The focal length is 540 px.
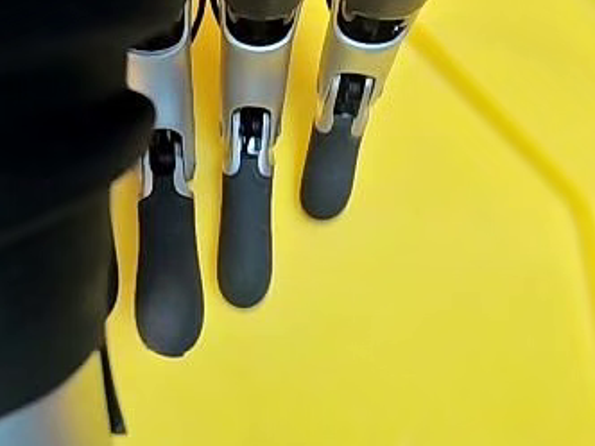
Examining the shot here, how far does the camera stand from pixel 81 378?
0.222ft

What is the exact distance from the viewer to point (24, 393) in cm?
6.2

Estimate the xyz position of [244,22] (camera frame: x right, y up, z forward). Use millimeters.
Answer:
(-11, 44, 114)

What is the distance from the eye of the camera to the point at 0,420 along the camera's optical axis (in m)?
0.061

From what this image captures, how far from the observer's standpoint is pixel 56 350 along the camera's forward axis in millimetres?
62

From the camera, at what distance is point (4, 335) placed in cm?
5.7

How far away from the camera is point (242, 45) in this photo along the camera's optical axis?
122mm

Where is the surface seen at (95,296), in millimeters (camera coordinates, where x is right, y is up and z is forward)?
(-25, -9, 66)

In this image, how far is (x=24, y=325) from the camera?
5.8 cm

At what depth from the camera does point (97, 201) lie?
0.060 metres

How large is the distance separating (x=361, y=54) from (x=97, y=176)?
0.283 ft

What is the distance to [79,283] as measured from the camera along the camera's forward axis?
6.2 cm

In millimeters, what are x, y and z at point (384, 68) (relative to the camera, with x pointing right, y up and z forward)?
(21, 37, 133)

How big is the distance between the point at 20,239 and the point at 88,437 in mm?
33

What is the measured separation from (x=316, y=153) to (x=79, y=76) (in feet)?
0.336
